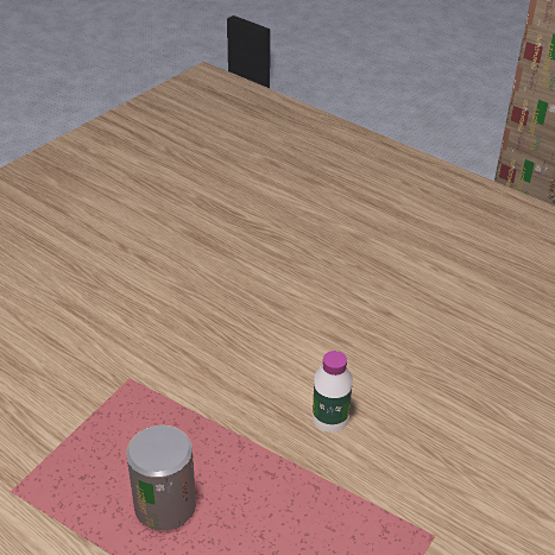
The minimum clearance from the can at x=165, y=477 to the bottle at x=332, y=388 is 18.8 cm.
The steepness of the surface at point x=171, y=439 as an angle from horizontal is 0 deg.
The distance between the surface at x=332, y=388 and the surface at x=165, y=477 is 24.8 cm.
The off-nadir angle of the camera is 50 deg.
